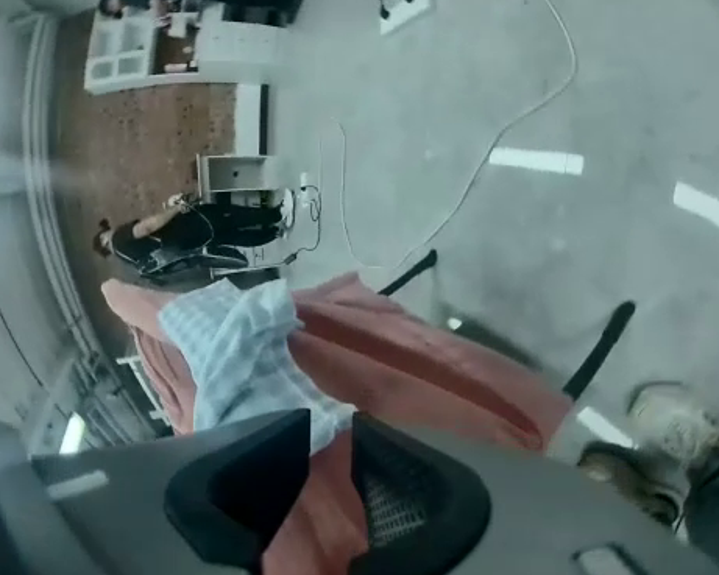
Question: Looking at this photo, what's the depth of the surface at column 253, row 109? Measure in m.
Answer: 2.080 metres or so.

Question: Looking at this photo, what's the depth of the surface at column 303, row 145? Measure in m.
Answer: 1.412 metres or so.

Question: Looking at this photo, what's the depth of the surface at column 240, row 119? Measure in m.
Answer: 2.063 metres or so.

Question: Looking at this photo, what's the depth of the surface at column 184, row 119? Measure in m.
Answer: 1.769 metres or so.

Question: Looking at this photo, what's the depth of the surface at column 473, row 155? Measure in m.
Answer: 0.520 metres or so.

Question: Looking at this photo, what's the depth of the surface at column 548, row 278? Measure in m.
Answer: 0.429 metres or so.

